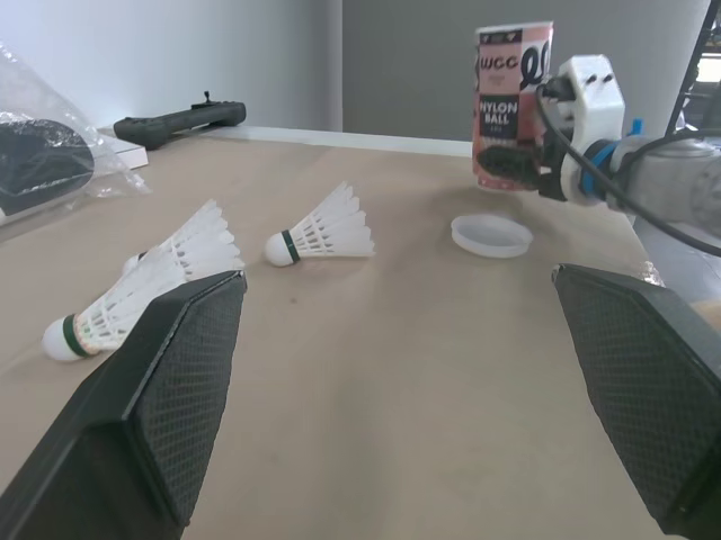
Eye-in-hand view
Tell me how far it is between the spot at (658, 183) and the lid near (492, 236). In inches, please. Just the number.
4.8

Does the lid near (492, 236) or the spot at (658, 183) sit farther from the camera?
lid near (492, 236)

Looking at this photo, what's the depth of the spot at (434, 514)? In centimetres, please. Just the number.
16.2

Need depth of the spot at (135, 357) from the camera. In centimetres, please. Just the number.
6.2

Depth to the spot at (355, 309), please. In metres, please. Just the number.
0.281

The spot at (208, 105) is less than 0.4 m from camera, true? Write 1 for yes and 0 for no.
0

